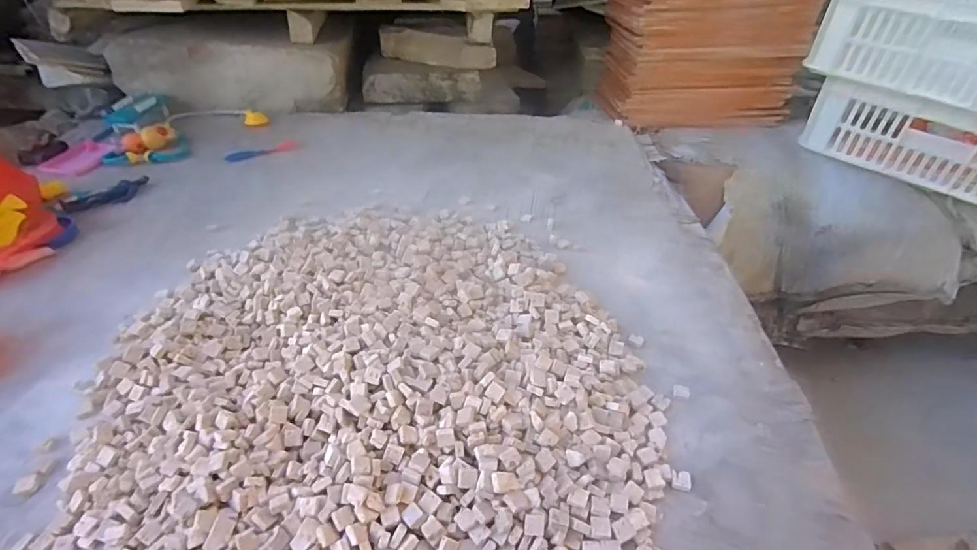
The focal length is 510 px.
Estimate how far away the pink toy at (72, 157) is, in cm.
92.8
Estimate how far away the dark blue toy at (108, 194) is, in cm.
83.5
